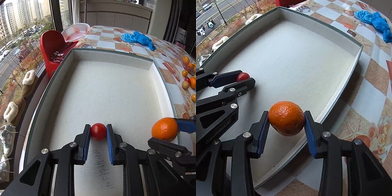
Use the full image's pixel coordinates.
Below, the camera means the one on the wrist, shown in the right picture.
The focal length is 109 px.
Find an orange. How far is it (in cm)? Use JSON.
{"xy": [286, 118], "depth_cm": 9.5}
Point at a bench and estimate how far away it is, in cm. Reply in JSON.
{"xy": [373, 75], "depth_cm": 15.9}
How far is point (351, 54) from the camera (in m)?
0.179
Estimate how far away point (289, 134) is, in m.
0.099
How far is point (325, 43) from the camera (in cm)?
19.3
